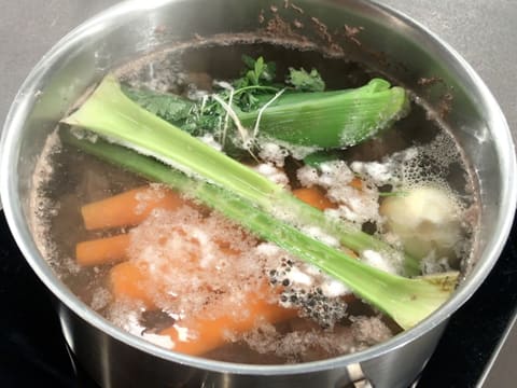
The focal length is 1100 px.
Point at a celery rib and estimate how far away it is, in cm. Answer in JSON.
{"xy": [293, 241], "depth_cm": 56.9}
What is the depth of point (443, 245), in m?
0.58
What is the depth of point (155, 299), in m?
0.55
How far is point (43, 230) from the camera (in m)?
0.58
